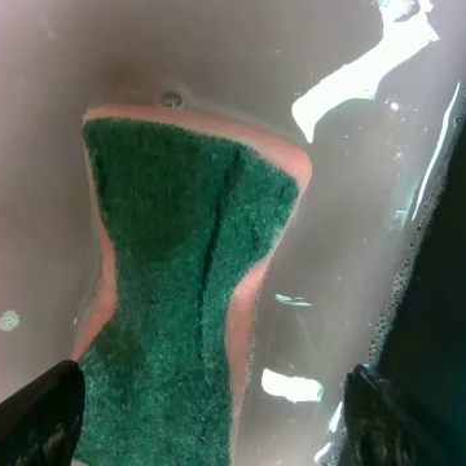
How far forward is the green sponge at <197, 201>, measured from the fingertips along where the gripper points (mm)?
The green sponge at <197, 201>: 14 mm.
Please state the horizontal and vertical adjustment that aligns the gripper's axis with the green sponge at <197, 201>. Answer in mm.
Go 3 mm to the left and 39 mm up.
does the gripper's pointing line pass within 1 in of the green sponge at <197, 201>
No.
